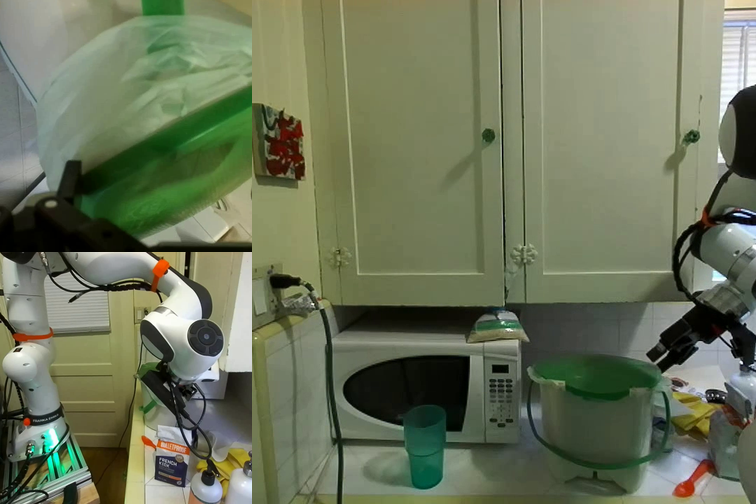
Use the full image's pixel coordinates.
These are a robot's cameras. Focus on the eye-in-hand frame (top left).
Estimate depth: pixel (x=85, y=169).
15.6 cm
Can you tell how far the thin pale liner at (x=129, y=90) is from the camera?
16.1 cm
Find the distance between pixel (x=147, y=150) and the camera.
14.6 cm
